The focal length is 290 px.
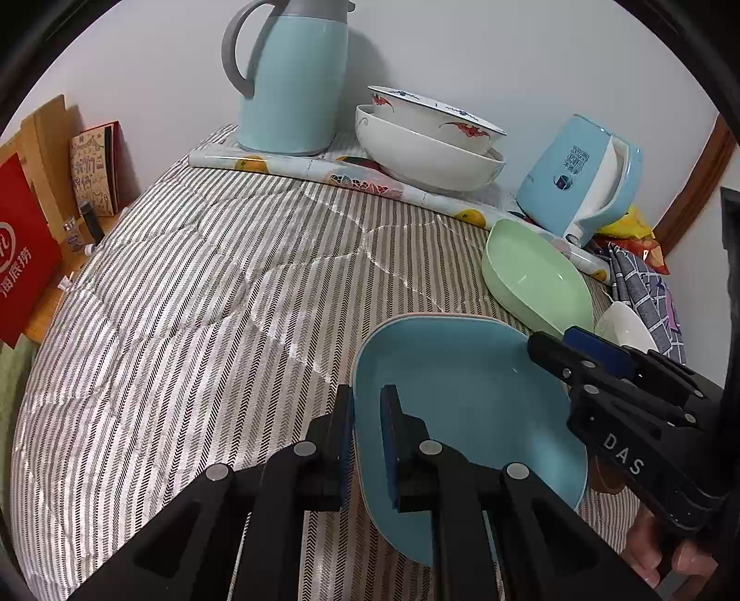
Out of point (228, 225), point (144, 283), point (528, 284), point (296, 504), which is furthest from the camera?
point (528, 284)

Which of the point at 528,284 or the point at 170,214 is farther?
the point at 528,284

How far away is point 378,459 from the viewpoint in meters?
0.113

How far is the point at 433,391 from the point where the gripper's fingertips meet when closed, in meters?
0.050

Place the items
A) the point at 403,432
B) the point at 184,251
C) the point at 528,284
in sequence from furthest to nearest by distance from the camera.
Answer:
the point at 528,284 → the point at 184,251 → the point at 403,432

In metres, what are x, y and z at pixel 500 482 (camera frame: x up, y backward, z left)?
(-0.046, -0.065, -0.039)

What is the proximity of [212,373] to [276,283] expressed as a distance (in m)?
0.078

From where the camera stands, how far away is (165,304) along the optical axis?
0.525 feet

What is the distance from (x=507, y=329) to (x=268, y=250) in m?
0.183

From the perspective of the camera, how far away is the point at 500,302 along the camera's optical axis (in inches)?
9.00

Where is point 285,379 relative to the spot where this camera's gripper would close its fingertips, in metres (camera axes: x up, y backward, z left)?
(0.002, -0.027, 0.046)

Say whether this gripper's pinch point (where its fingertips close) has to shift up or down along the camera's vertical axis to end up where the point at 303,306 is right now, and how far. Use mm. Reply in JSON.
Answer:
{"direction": "up", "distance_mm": 45}

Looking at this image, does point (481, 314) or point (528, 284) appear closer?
point (481, 314)

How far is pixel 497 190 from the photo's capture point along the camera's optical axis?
0.398m

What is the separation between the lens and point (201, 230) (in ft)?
0.672

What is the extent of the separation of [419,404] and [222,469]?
115 mm

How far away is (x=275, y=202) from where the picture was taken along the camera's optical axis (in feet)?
0.790

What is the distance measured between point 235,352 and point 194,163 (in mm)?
247

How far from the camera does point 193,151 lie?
0.782ft

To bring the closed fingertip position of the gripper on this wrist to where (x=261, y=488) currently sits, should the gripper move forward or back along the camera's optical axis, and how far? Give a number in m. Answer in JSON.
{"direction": "back", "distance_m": 0.070}

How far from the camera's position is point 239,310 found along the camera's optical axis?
174 millimetres

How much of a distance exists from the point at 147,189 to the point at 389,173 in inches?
10.94

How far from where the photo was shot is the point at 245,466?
12.4 centimetres

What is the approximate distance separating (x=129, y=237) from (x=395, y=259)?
0.243 m

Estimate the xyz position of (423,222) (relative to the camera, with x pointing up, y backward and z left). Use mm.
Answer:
(102, -277, -59)

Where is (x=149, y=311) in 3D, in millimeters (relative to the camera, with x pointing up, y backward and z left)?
(7, -154, 149)

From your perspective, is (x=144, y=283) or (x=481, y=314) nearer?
(x=144, y=283)
